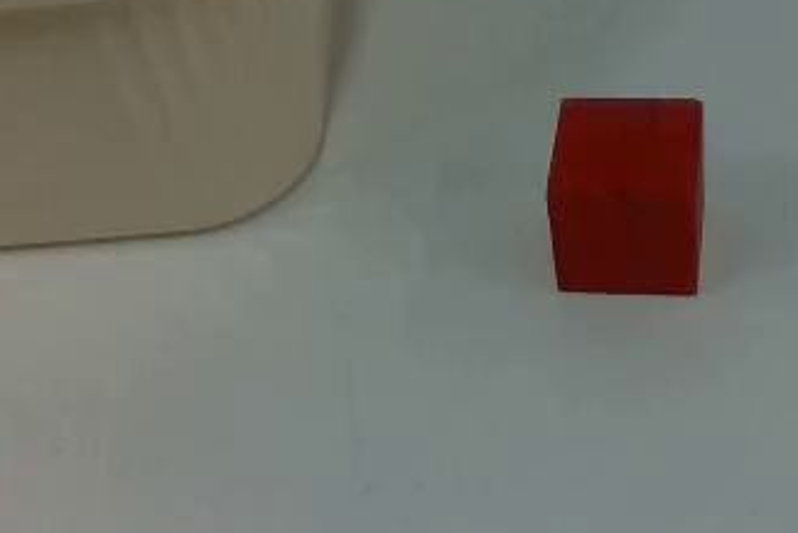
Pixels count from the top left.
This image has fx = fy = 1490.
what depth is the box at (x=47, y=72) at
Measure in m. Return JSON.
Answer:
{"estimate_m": 0.484}
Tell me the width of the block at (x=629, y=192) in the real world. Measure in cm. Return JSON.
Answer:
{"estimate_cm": 4.9}
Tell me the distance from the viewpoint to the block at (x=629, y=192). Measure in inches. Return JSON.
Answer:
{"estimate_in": 18.7}
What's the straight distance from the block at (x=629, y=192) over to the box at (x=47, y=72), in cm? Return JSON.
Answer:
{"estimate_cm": 19.1}
